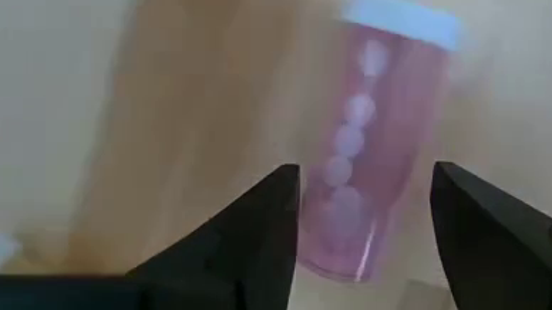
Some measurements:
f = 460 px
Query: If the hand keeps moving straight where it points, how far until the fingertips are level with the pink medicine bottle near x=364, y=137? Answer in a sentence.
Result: Looking down the gripper's axis, the fingertips are behind the pink medicine bottle near x=364, y=137 by 1.2 centimetres.
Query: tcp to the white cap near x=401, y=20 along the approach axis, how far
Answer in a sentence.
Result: The remaining forward travel before the fingers are even with the white cap near x=401, y=20 is 2.0 centimetres.
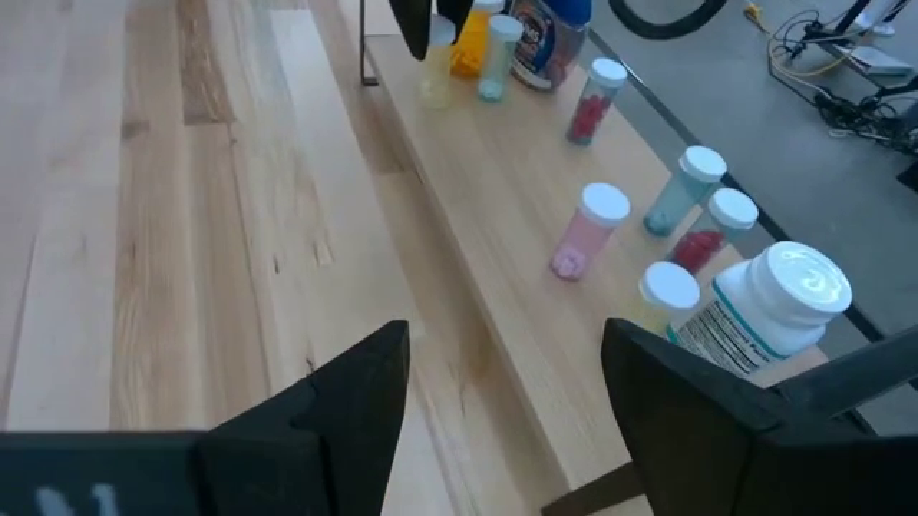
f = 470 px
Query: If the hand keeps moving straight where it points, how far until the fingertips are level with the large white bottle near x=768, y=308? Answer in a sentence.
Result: Looking down the gripper's axis, the fingertips are behind the large white bottle near x=768, y=308 by 9.4 centimetres.
